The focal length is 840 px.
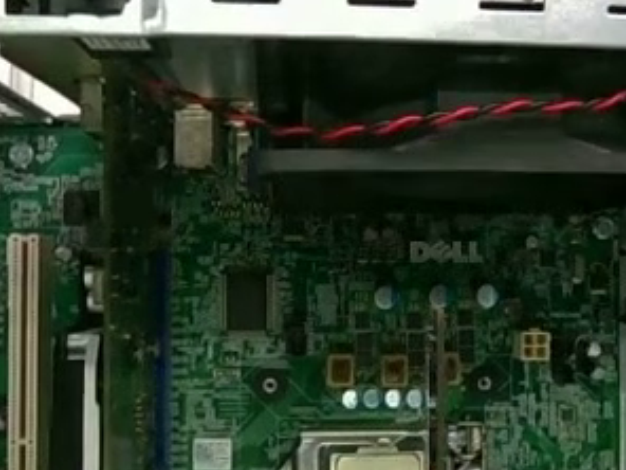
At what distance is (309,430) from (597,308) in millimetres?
111

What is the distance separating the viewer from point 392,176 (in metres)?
0.163

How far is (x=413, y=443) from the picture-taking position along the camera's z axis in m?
0.284

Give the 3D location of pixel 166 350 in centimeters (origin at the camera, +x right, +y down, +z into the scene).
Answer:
(-4.8, 3.9, 28.3)

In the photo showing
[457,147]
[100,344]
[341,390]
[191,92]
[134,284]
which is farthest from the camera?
[341,390]

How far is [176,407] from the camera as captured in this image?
0.290 meters

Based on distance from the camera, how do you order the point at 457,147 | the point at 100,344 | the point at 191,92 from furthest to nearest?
the point at 100,344, the point at 191,92, the point at 457,147

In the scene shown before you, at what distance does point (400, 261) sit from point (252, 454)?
84 millimetres

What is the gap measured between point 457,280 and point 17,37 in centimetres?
18.7

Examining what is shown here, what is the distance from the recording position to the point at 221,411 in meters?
0.290

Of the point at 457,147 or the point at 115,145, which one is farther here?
the point at 115,145

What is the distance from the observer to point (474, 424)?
0.285 metres

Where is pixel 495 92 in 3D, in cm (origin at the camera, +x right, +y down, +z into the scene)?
(3.4, -2.6, 15.2)

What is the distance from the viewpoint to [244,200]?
0.295 metres

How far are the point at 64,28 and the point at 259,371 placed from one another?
0.567 ft

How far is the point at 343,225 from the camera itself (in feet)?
0.964

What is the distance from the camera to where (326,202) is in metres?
0.226

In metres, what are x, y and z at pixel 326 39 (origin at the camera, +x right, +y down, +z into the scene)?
(0.003, -0.032, 0.140)

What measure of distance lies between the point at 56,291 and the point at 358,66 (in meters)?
0.170

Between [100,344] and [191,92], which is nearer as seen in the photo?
[191,92]

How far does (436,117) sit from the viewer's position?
0.146m

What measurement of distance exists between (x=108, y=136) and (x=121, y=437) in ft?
0.267

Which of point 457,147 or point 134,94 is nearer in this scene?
point 457,147
